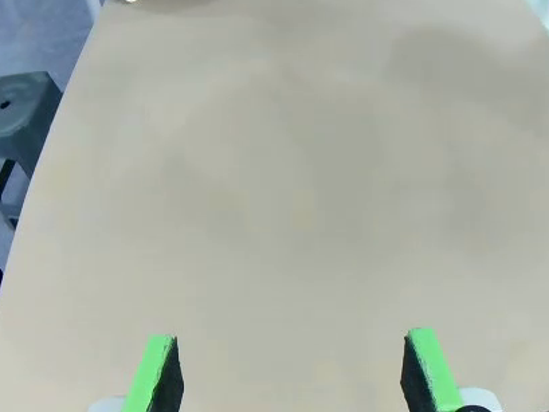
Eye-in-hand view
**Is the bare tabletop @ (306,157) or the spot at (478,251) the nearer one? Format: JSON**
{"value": "spot at (478,251)"}

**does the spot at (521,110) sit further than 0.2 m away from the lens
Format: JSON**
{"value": true}

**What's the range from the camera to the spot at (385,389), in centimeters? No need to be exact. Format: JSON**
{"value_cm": 31}

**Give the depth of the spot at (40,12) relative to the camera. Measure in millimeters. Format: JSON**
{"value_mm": 1986}

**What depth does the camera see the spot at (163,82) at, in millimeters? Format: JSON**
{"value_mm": 511}

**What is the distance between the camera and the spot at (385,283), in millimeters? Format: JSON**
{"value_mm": 358}

